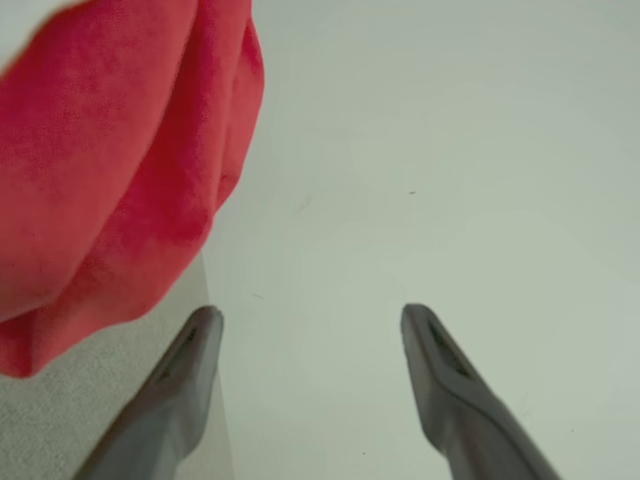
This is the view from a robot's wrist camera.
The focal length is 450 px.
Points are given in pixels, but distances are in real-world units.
### Next, the distance between the point at [42, 395] and the point at [262, 328].
They're about 60.5cm apart.

### depth of the point at [582, 24]
53.8cm or so.

### Please compute the straight-line distance between the point at [582, 24] and the point at [221, 292].
They're about 60.9cm apart.

### Estimate the distance between the camera and the point at [444, 22].
Roughly 54.6cm from the viewpoint.

### Estimate the camera's range to the point at [262, 328].
It's roughly 76.3cm from the lens.

### Identify whichever of the point at [42, 395] and the point at [389, 123] lies farther from the camera.
The more distant is the point at [389, 123].

### Could you tell me how far apart the point at [370, 211] and the point at [389, 123] really are?
I get 12.7cm.

